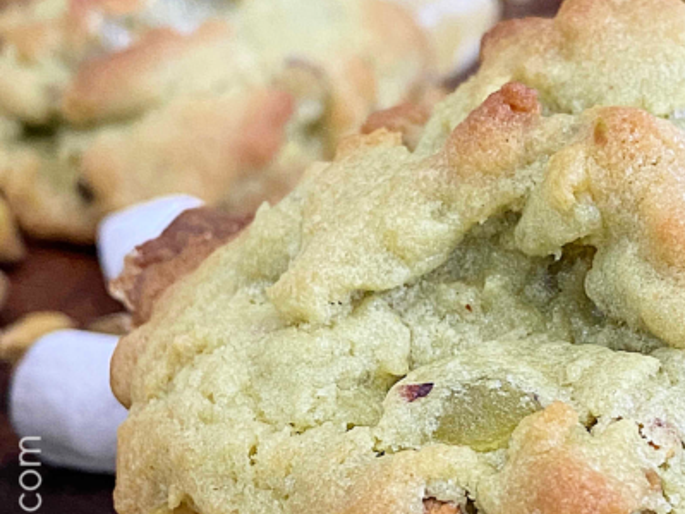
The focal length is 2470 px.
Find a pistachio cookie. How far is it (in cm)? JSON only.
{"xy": [608, 389], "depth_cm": 17.3}
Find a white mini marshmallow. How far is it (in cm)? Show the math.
Position in the image: (136, 227)
Edges: (96, 257), (200, 196)
Span in pixels = √((200 − 96)² + (257 − 196)²) = 121 px
Real span ≈ 1.2 cm
Depth = focal length × real span / span in pixels = 2470 × 1.2 / 121 = 24.5 cm
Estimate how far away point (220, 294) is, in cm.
19.5
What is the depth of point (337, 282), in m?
0.19
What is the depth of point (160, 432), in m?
0.19
